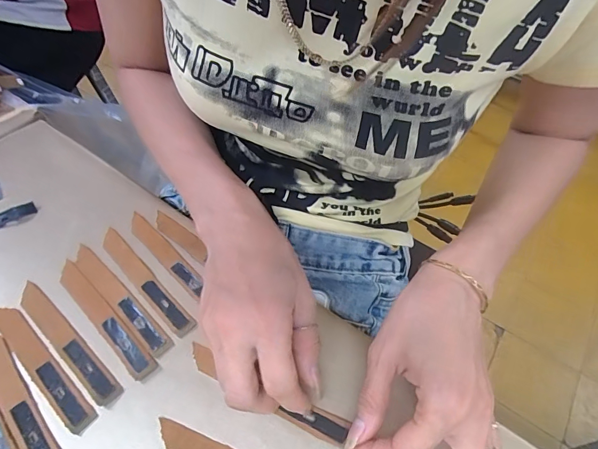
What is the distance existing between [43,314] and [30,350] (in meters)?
0.028

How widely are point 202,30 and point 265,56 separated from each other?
0.040 meters

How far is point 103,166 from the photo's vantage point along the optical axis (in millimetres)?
415

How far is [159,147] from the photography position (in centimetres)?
32.9

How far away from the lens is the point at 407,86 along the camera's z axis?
22.2cm

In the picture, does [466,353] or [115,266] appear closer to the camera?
[466,353]

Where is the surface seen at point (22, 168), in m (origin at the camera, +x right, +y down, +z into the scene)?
(-0.283, -0.058, 0.410)

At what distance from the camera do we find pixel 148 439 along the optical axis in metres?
0.254

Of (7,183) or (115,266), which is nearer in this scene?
(115,266)

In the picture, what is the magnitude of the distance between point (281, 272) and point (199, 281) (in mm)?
108

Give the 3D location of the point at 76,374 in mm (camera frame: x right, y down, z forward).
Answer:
(-155, 105, 278)

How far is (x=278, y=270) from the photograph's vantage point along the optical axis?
246mm

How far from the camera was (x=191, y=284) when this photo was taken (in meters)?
0.323

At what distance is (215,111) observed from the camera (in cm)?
26.9

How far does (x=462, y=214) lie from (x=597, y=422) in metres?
0.802

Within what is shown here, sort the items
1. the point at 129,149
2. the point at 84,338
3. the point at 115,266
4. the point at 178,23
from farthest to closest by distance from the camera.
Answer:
1. the point at 129,149
2. the point at 115,266
3. the point at 84,338
4. the point at 178,23

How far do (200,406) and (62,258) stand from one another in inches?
7.00

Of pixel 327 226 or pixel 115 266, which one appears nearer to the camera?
pixel 115 266

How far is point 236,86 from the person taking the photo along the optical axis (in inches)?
9.80

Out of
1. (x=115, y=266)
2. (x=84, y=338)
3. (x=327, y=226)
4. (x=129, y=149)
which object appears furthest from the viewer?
(x=129, y=149)

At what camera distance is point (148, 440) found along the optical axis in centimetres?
25.4

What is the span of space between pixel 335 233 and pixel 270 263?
147mm

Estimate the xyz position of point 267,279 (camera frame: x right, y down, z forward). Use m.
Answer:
(-0.019, 0.033, 0.238)
